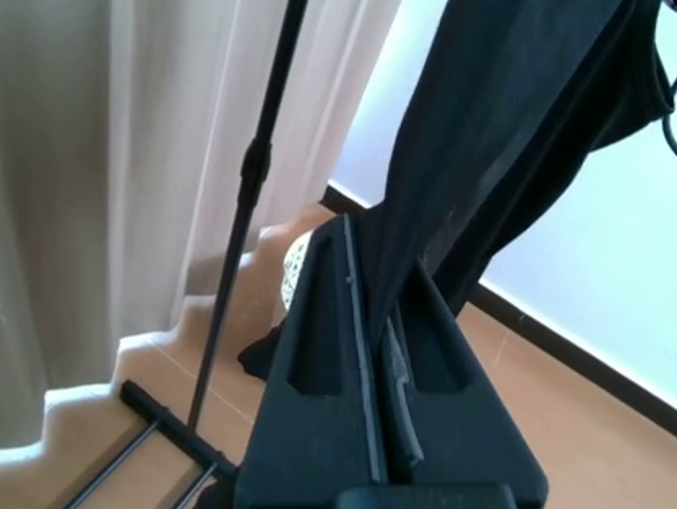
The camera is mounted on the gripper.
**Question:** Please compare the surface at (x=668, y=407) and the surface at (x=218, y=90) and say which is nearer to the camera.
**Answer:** Should be the surface at (x=218, y=90).

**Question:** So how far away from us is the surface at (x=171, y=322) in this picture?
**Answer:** About 1.31 metres from the camera.

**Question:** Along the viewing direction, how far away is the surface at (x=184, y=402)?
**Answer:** That's 1.25 metres.

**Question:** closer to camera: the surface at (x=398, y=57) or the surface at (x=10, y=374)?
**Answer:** The surface at (x=10, y=374) is closest.

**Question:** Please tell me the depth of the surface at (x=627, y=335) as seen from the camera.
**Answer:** I'd say 1.54 metres.

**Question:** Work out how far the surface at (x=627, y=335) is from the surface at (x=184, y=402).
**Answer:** Roughly 1.25 metres in a straight line.

